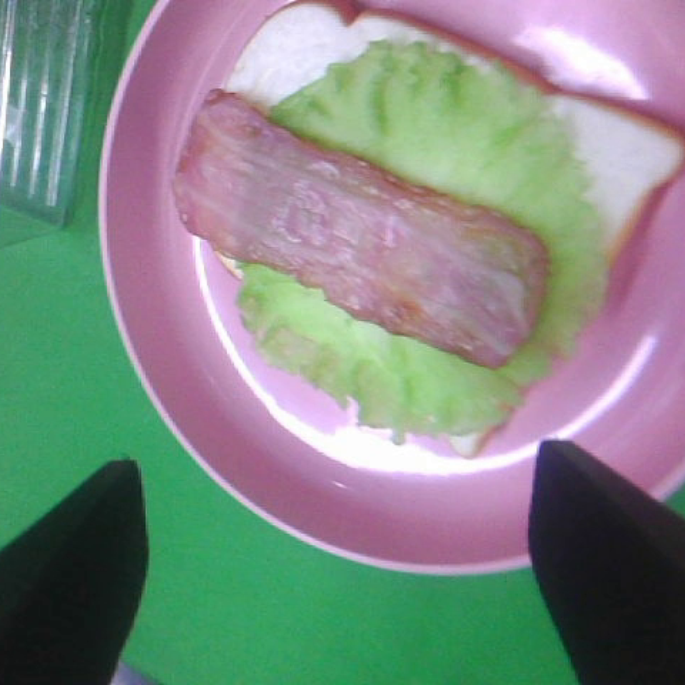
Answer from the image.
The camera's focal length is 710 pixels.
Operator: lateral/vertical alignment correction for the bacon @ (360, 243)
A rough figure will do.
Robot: 13 mm to the right / 17 mm up
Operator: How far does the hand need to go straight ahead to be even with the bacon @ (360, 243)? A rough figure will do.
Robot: 105 mm
